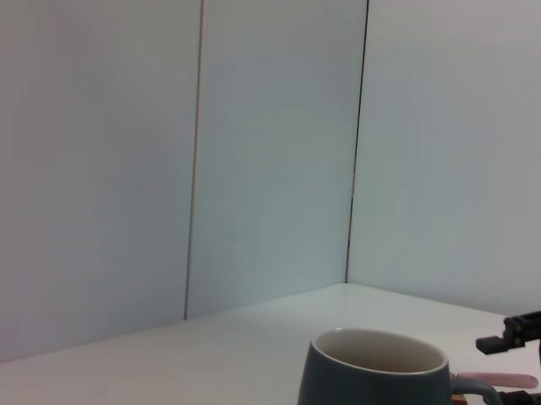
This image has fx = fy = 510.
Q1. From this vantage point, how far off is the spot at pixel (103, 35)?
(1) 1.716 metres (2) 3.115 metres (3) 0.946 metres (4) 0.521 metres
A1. 4

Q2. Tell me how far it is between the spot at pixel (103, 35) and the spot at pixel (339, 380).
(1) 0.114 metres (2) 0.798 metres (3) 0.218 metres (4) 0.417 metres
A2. 4

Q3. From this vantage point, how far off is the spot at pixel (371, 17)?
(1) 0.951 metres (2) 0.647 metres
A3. 1

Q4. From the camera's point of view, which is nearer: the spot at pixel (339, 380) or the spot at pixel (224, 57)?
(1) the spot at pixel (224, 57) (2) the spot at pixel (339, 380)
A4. 2

